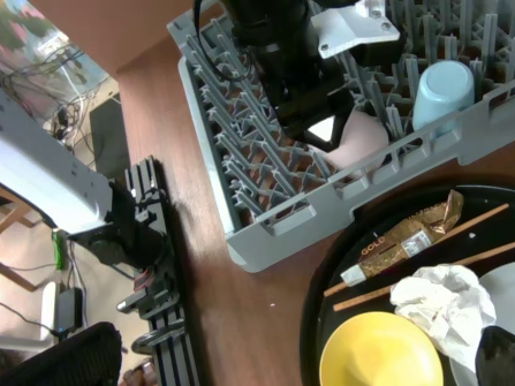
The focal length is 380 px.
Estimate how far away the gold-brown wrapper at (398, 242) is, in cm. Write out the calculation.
True span ≈ 14.0 cm
Opposite edges: (360, 266), (462, 204)
Span in the image = √((462 - 360)² + (266 - 204)²) = 119 px
Distance from the camera = focal length · true span / span in the image = 380 · 14.0 / 119 = 44.7 cm
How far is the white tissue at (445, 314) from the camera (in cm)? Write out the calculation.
True span ≈ 7.7 cm
Opposite edges: (428, 335), (477, 278)
Span in the image = √((477 - 428)² + (335 - 278)²) = 75 px
Distance from the camera = focal length · true span / span in the image = 380 · 7.7 / 75 = 39.0 cm
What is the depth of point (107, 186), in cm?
45.4
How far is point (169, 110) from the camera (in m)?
0.743
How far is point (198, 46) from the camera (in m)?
0.723
